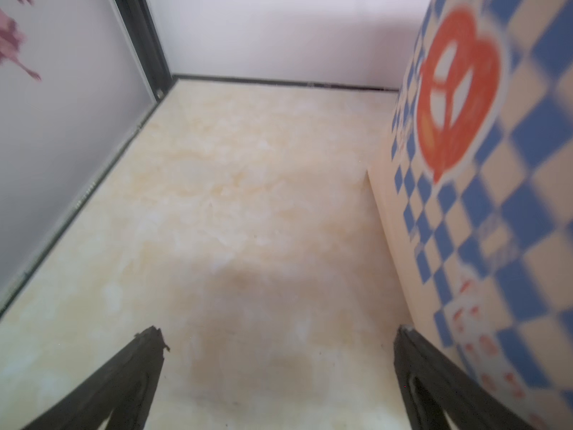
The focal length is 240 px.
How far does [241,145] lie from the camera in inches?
11.48

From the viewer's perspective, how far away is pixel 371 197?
0.25 meters

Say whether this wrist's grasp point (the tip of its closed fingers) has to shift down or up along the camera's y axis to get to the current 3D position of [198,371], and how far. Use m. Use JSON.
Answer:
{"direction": "down", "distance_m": 0.051}

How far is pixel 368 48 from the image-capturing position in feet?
1.19

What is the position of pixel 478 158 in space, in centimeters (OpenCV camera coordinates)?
(8.5, -2.3, 11.0)

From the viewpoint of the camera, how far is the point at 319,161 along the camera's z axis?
11.11 inches

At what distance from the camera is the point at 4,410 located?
14.5cm

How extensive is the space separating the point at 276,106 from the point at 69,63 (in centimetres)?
25.6

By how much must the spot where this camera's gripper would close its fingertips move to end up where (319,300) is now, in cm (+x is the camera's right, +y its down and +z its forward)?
(3.1, 1.6, 9.7)

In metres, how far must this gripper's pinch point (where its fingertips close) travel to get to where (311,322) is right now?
0.10

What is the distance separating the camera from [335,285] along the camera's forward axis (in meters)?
0.20

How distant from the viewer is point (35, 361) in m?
0.16

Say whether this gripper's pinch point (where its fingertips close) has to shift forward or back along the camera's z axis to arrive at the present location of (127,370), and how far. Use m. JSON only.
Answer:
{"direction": "back", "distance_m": 0.023}

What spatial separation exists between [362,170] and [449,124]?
0.15 meters

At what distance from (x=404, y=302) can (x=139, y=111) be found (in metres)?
0.45

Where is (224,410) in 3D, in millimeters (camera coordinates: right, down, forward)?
(-39, 114, 153)

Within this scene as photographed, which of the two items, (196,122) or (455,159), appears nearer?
(455,159)

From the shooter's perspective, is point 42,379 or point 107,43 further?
point 107,43

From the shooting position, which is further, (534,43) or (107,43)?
(107,43)

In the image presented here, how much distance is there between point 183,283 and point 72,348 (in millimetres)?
81

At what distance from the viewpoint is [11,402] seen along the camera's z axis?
0.15m

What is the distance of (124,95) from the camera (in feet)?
1.16

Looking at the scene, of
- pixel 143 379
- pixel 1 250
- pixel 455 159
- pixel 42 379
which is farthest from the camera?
pixel 1 250

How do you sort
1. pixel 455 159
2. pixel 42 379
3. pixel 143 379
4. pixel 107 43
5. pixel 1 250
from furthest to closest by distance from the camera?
1. pixel 107 43
2. pixel 1 250
3. pixel 42 379
4. pixel 455 159
5. pixel 143 379

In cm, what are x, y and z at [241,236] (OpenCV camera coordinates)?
(-4.2, 1.8, 22.2)

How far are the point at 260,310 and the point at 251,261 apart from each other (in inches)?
1.53

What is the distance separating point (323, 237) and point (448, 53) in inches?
5.82
